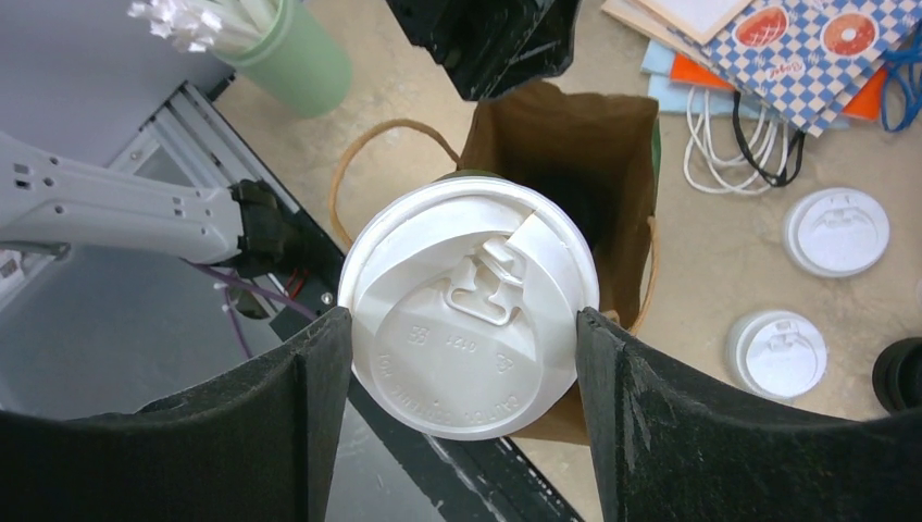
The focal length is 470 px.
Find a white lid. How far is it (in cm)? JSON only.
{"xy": [469, 283], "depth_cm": 14.6}
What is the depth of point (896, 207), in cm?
48.0
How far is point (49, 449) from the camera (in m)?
0.044
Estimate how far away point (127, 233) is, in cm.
35.1
